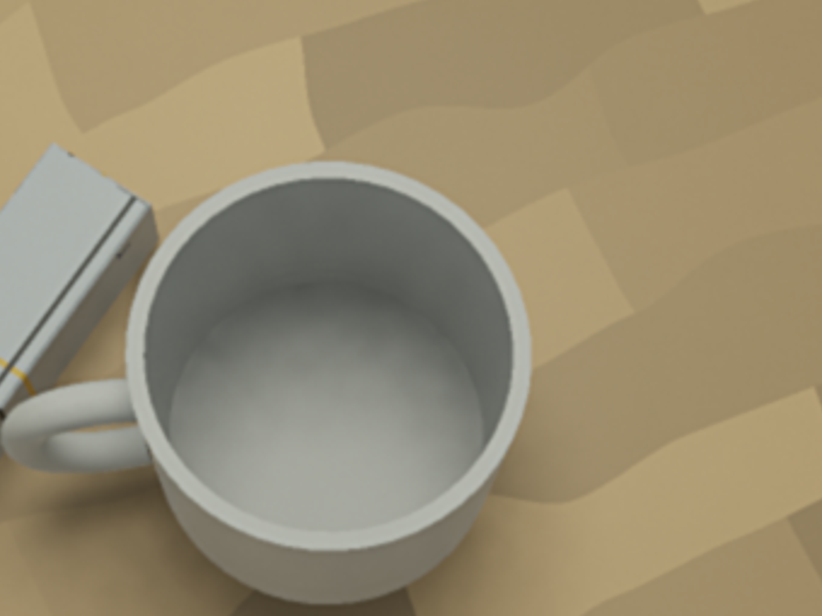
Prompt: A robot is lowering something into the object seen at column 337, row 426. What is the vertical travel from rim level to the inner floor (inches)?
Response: approximately 2.8 inches

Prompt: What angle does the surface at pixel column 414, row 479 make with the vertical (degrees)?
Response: approximately 90°

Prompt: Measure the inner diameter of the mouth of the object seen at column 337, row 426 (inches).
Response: approximately 3.1 inches

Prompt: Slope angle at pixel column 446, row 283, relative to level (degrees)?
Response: approximately 90°

